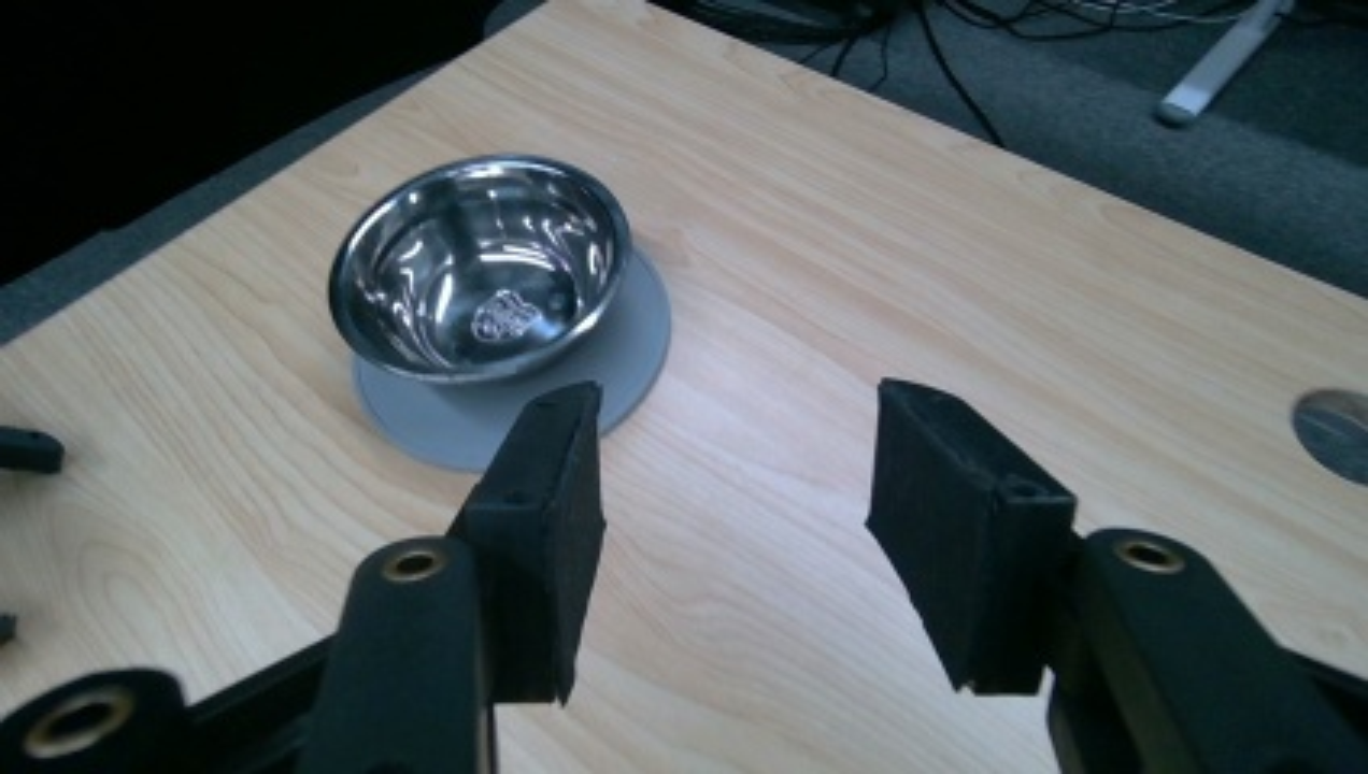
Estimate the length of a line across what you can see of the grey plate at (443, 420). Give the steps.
Real size ≈ 14.6 cm
Opposite edges: (383, 432), (670, 326)
Size in pixels = √((670 - 383)² + (432 - 326)²) = 306 px
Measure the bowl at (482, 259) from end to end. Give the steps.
Real size ≈ 13.2 cm
Opposite edges: (333, 269), (624, 269)
Size in pixels = 624 - 333 = 291 px
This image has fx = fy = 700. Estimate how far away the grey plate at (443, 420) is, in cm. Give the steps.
Depth = focal length · real size / size in pixels = 700 · 14.6 / 306 = 33.4 cm
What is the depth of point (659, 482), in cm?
31.3
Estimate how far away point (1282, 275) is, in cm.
35.8
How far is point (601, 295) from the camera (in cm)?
30.1
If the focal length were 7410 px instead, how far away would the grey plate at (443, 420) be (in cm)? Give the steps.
Depth = focal length · real size / size in pixels = 7410 · 14.6 / 306 = 353.5 cm
